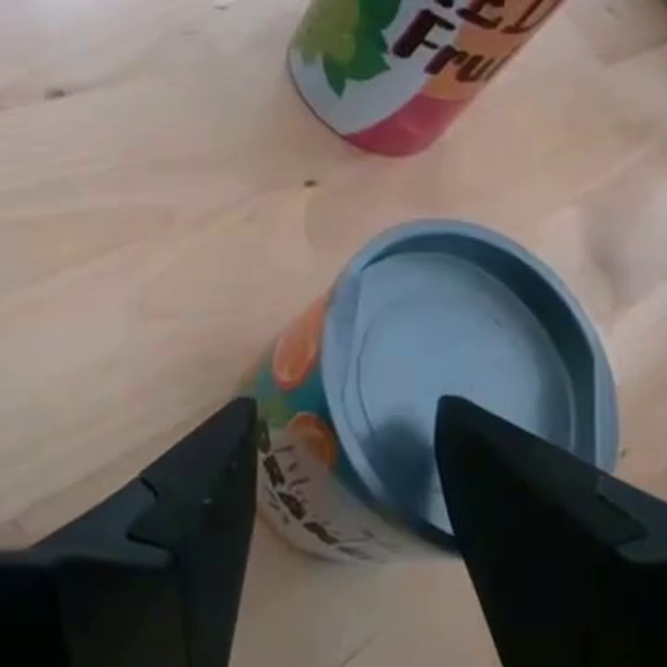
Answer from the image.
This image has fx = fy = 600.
lateral gap to the can at (393, 58) = right by 16 mm
depth reading for the can at (393, 58) = 170 mm
